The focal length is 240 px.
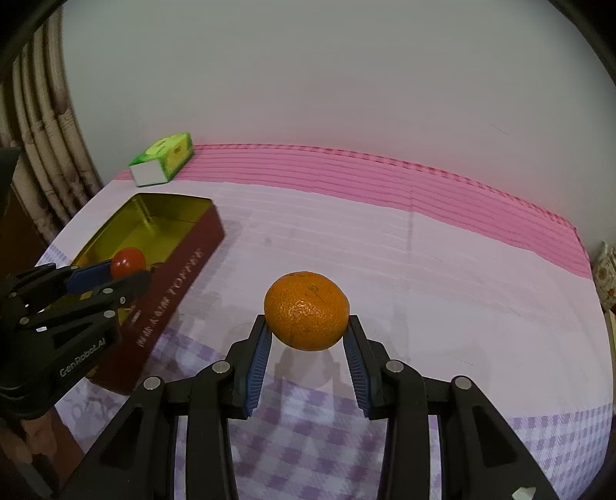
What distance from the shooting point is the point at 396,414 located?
0.178 feet

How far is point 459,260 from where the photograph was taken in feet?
0.801

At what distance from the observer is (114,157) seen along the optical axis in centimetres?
63.4

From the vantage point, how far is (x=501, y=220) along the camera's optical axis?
0.288 metres

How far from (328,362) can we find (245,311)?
0.090 metres

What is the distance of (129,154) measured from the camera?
599mm

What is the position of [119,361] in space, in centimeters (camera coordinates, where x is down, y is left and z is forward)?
(8.7, 16.2, 14.4)

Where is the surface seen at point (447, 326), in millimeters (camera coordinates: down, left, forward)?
(63, -134, 193)

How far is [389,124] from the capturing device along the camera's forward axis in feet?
1.162

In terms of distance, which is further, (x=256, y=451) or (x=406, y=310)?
(x=406, y=310)

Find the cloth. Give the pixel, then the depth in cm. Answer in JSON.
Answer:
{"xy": [424, 269], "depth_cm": 23.8}

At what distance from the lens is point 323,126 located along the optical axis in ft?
1.312

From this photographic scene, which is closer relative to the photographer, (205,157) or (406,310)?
(406,310)

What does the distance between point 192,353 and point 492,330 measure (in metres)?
0.296

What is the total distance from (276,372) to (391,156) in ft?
1.340

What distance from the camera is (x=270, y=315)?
108 mm

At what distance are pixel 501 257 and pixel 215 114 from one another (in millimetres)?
604

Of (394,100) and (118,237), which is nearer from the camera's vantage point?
(118,237)
